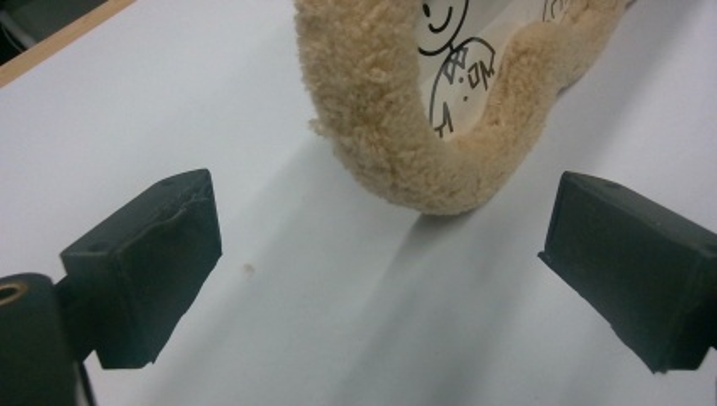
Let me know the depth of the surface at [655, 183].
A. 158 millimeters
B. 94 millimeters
A.
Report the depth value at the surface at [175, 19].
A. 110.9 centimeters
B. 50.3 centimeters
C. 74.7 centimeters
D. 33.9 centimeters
D.
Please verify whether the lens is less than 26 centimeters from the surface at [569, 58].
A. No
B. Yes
B.
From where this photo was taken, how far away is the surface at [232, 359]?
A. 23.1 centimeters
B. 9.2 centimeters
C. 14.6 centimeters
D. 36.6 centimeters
C.
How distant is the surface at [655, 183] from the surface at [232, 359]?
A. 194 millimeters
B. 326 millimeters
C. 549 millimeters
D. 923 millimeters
A.
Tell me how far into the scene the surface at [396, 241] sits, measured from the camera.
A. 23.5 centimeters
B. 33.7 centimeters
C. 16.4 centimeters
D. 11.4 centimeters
C.
